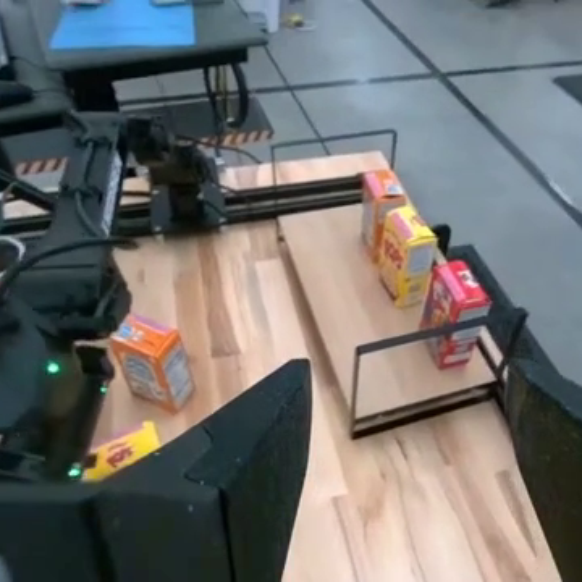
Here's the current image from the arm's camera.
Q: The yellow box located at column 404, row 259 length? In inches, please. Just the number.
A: 5
